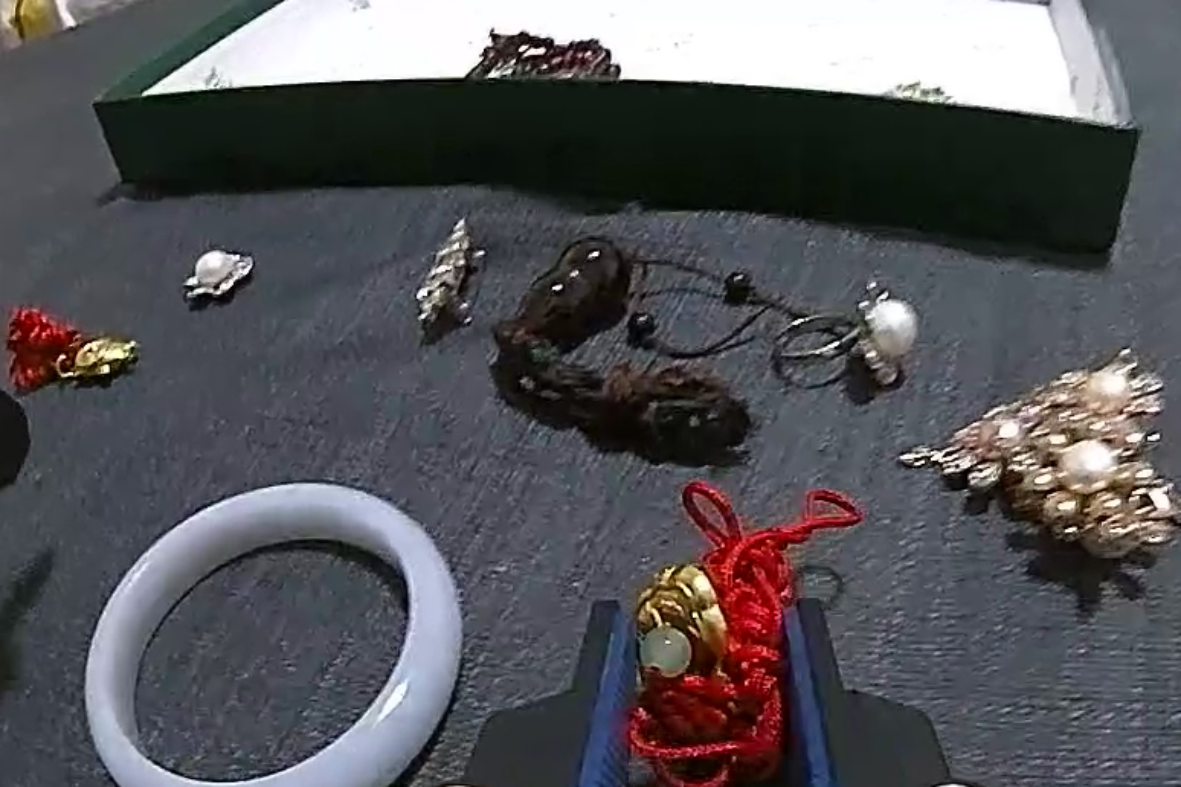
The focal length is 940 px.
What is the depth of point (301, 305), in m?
0.222
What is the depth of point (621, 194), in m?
0.244
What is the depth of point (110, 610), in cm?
14.0
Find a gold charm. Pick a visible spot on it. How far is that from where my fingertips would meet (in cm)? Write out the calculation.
Where the fingertips would meet: at (717, 657), depth: about 12.9 cm
Gold charm: at (678, 615), depth: about 12.1 cm
Forward = object depth - fingertip depth = 12.1 - 12.9 = -0.8 cm
Right of the fingertips: about -0.5 cm
Down from the fingertips: about -0.8 cm
Straight-line distance = sqrt(forward^2 + right^2 + down^2) = sqrt((-0.8)^2 + (-0.5)^2 + (-0.8)^2) = 1.2 cm
